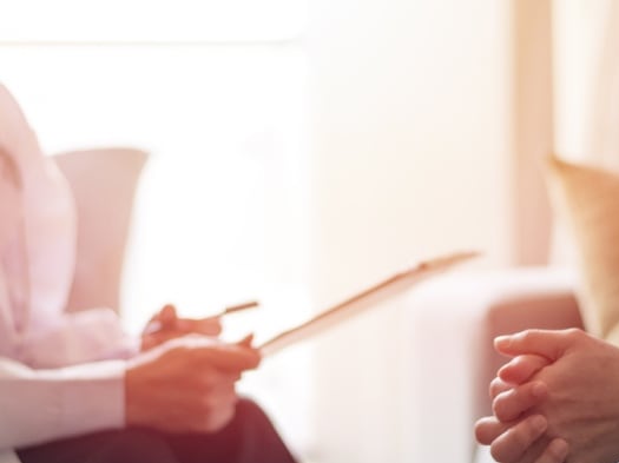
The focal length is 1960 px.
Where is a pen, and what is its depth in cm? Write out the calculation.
Location: (217, 315)
Edge pixels: (144, 330), (257, 303)
Size in pixels = √((257 - 144)² + (330 - 303)²) = 116 px
True size ≈ 12.7 cm
Depth = focal length · true size / size in pixels = 1960 · 12.7 / 116 = 214.6 cm
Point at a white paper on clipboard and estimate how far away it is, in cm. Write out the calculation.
Location: (363, 301)
Edge pixels: (259, 352), (474, 251)
Size in pixels = √((474 - 259)² + (352 - 251)²) = 238 px
True size ≈ 26.2 cm
Depth = focal length · true size / size in pixels = 1960 · 26.2 / 238 = 215.8 cm
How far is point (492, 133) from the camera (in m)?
3.401
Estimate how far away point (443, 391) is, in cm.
274.1
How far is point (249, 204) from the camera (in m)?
3.490
